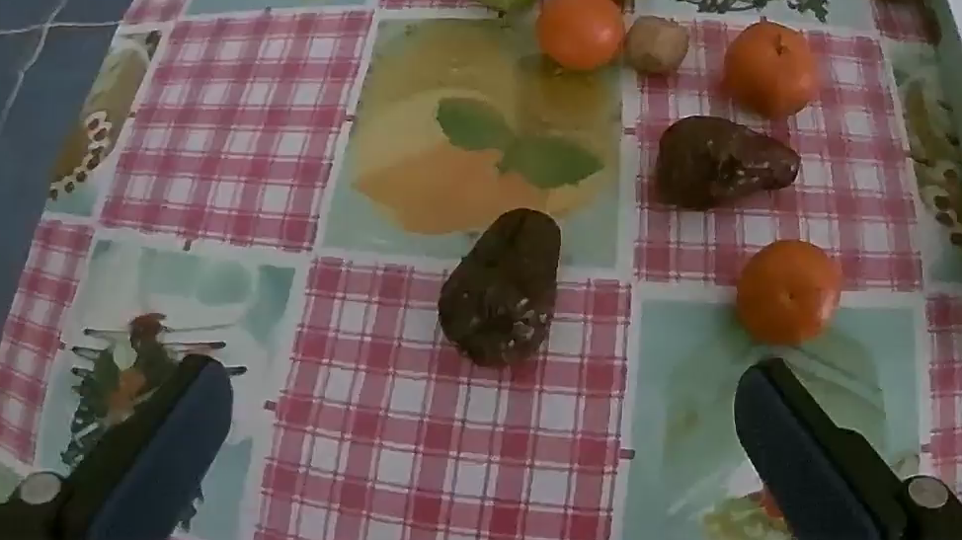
Suppose a light puff of air blows the dark wrinkled avocado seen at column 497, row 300 slightly toward the camera's right. Do the dark wrinkled avocado and the orange fruit seen at column 788, row 291 end up closer together or further apart?
Answer: Closer together.
Suppose the planner flips the frame vertically. Which side, left or right, holds the orange fruit seen at column 788, row 291?
Answer: Right.
